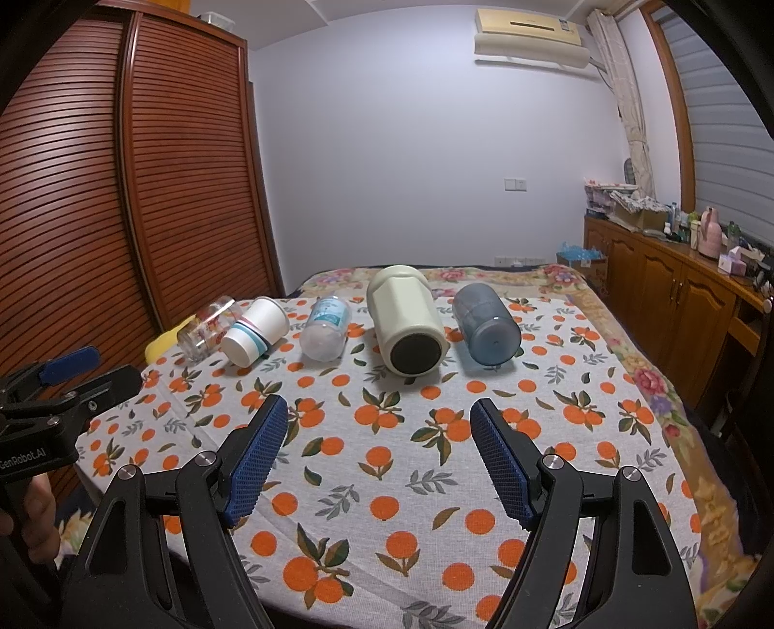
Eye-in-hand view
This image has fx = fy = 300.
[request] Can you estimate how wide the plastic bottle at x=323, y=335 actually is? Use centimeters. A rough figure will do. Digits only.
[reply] 5
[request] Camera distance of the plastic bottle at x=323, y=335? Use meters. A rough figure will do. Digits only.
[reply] 0.35
